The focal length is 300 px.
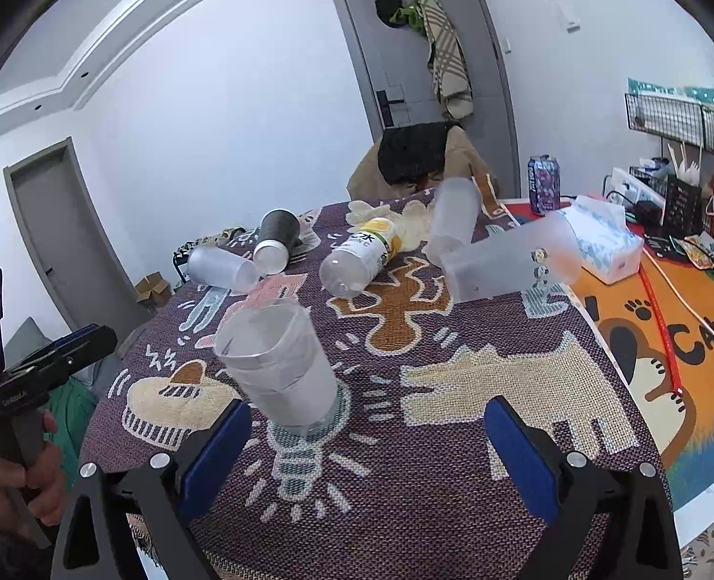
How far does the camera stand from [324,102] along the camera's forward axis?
1528mm

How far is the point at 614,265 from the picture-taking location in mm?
259

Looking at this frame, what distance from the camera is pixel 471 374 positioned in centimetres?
23.1

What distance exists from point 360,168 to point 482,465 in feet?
3.797

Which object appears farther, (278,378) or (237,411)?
(278,378)

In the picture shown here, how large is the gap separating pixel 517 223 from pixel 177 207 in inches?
92.74

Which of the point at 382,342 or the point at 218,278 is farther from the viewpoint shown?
the point at 218,278

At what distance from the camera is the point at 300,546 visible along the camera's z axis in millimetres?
142

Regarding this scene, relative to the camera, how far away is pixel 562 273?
0.263m

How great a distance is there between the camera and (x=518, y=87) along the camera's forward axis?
117.6 centimetres

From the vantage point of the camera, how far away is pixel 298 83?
1462 mm

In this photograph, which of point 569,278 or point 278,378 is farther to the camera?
point 569,278

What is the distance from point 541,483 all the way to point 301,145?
6.377 feet

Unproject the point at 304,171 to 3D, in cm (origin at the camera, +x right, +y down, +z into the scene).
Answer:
(-34.2, -77.0, 179.0)

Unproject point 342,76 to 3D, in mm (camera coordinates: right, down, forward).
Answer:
(-98, -1283, 1424)

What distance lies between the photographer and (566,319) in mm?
241

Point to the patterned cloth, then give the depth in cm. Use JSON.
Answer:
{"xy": [463, 489], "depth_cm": 15.5}

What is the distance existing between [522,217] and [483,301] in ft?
0.945
